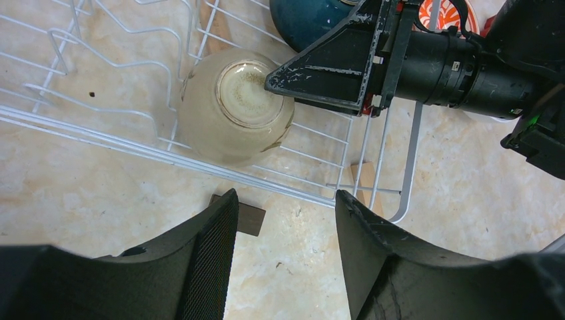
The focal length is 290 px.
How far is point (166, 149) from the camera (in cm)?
29.8
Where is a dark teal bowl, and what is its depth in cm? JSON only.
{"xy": [304, 18], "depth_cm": 30.0}
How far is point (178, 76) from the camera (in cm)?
30.5
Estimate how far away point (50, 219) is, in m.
0.26
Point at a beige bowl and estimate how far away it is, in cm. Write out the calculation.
Position in the image: (234, 117)
Opposite edges: (222, 164), (251, 51)
Span in pixels = √((251 - 222)² + (164 - 51)²) = 117 px
Physical span ≈ 10.2 cm
Distance = focal length · physical span / span in pixels = 290 · 10.2 / 117 = 25.3 cm
